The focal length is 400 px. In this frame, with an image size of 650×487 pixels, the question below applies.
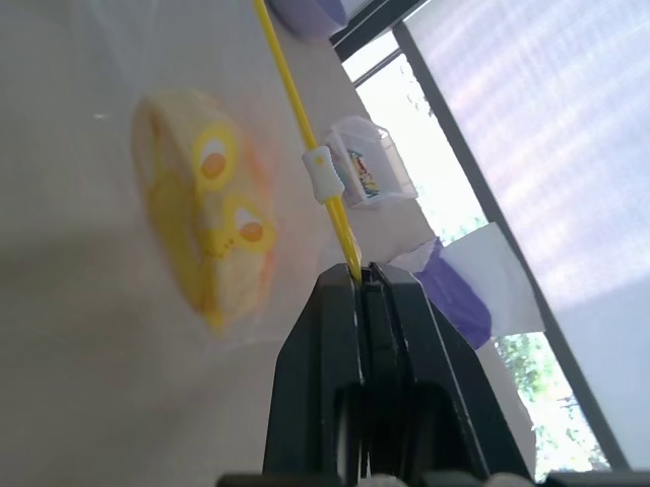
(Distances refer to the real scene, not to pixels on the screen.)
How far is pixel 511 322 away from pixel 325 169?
376 mm

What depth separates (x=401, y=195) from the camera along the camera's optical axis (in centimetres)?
47.2

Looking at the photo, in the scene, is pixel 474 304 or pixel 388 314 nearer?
pixel 388 314

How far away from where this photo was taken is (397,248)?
50.7cm

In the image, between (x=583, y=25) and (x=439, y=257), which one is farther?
(x=583, y=25)

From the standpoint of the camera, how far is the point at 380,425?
0.07 meters

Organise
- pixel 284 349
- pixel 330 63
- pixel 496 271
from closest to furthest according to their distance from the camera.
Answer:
pixel 284 349 < pixel 496 271 < pixel 330 63

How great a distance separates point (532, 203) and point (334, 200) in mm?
805

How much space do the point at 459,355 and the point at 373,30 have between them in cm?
88.5

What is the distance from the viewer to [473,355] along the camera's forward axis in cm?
6.6

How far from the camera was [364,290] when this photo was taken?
0.258 feet

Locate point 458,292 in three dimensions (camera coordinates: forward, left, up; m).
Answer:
(0.394, -0.136, -0.047)

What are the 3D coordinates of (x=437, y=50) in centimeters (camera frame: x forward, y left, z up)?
(81.9, -24.1, 40.3)

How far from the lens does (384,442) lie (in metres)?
0.07

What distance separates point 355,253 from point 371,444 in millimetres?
38

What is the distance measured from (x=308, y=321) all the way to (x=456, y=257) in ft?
1.19

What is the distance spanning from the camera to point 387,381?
0.204ft

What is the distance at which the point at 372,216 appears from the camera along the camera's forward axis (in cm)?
48.4

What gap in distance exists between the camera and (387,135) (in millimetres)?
506

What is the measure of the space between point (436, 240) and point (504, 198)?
1.471 feet

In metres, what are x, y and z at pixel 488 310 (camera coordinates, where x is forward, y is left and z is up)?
(0.406, -0.170, -0.067)

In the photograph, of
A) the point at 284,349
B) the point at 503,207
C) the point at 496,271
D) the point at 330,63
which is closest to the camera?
the point at 284,349

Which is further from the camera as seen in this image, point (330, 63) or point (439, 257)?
point (330, 63)
